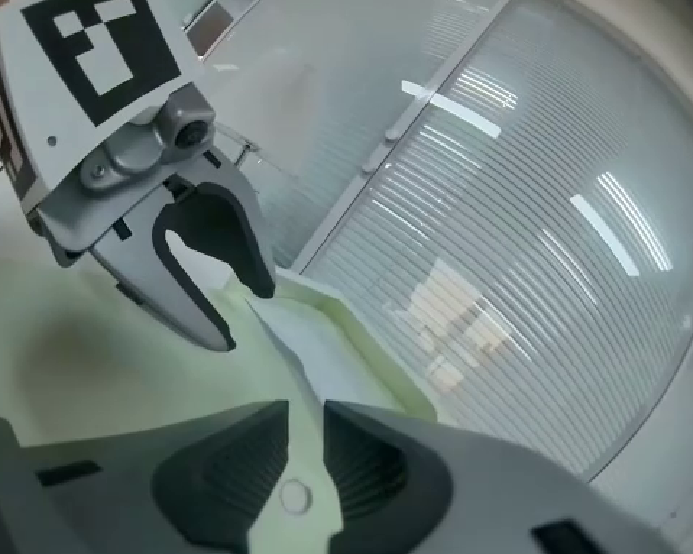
Q1. How far is the spot at pixel (469,245) from where the picture was taken? Reply in plain English.
A1. Estimated at 42.5 centimetres.

Q2. How far is the spot at pixel (191,313) from where the picture was taken? Reply in plain English.
A2. Estimated at 8.4 centimetres.

Q3. How far is the spot at pixel (443,227) from where the picture was taken? Reply in plain English.
A3. Estimated at 43.8 centimetres.

